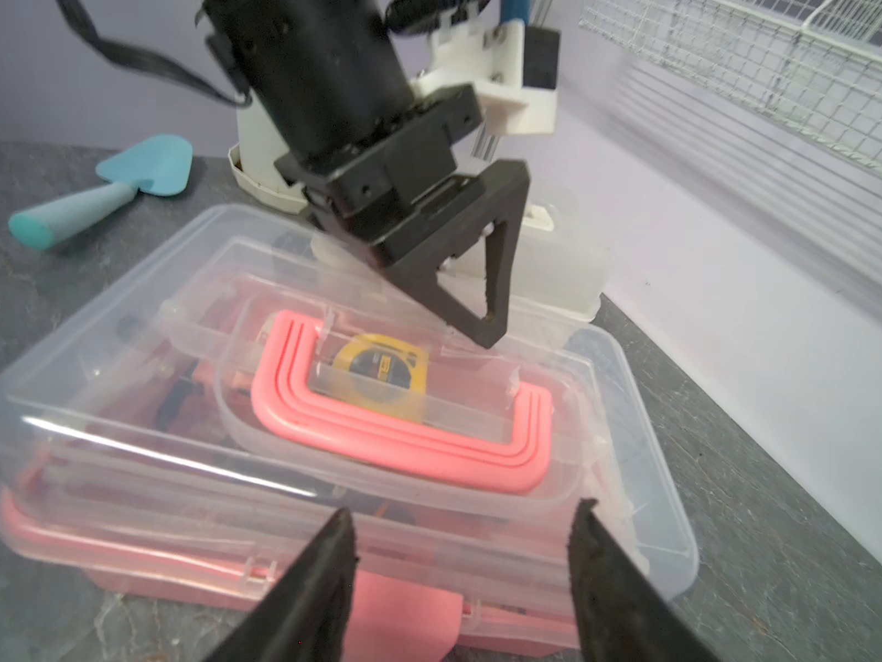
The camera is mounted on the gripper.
Prompt: What left-right shift would put the TCP in line with the handle?
Response: Left 0.306 m

Prompt: how far till the fingertips are even with the handle
Response: Roughly 0.220 m

